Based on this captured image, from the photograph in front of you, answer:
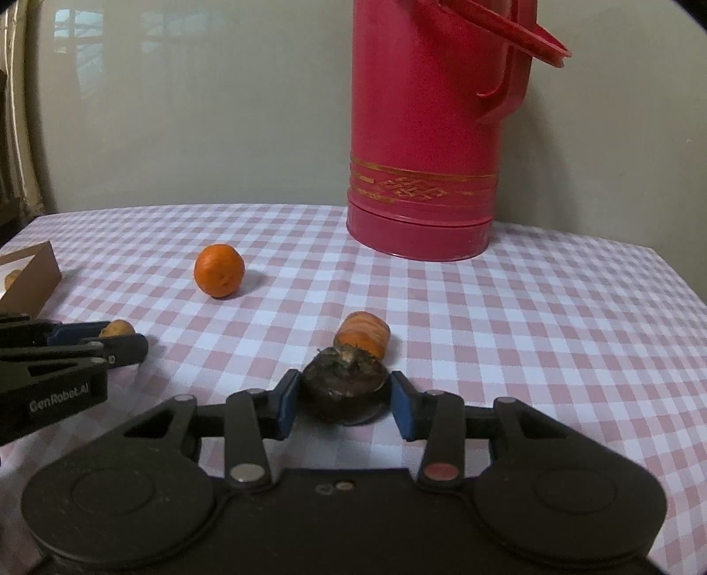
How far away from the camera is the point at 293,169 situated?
40.3 cm

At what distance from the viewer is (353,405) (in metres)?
0.125

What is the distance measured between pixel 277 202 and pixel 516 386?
377 mm

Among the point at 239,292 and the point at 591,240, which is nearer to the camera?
the point at 239,292

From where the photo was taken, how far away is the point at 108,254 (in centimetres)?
29.5

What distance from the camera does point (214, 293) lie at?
0.222 m

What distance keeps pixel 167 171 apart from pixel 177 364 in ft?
1.262

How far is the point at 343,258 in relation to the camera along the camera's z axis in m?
0.280

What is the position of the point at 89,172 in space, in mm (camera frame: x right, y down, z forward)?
(-483, -238, 437)

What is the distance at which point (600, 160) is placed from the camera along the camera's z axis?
313 millimetres

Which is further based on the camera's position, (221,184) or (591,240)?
(221,184)

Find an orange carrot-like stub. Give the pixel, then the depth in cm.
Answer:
(363, 336), 17.0 cm

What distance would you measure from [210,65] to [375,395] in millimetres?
448

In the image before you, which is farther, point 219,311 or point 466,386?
point 219,311

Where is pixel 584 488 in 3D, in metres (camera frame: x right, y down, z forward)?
(0.046, 0.036, 0.043)

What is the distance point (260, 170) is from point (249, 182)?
2.5cm

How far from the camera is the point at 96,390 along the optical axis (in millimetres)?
104

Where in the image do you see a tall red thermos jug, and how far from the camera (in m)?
(429, 132), 0.223 m

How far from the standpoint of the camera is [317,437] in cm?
14.2
